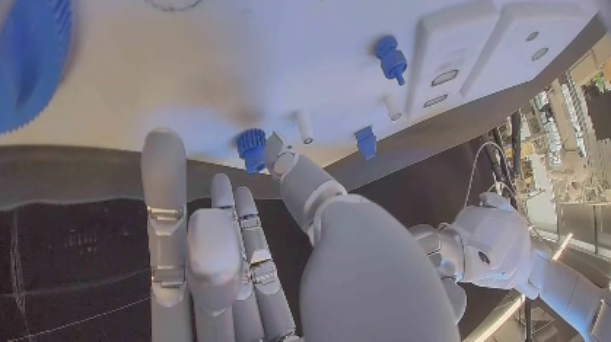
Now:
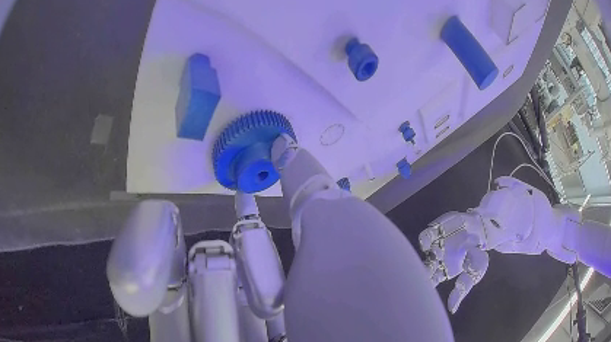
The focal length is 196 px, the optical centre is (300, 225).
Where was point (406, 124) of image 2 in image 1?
[392, 43]
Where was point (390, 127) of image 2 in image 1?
[358, 31]
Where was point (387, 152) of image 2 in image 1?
[344, 99]
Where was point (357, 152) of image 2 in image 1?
[280, 69]
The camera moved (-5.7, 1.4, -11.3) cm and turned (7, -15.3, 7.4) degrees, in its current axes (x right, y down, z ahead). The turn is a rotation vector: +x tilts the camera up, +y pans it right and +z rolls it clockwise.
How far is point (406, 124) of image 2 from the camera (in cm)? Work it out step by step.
Match in image 1: (392, 43)
Lens distortion: too large to triangulate
Depth ~ 19.0 cm
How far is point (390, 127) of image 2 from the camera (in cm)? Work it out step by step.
Match in image 1: (358, 31)
Lens distortion: too large to triangulate
Depth ~ 18.9 cm
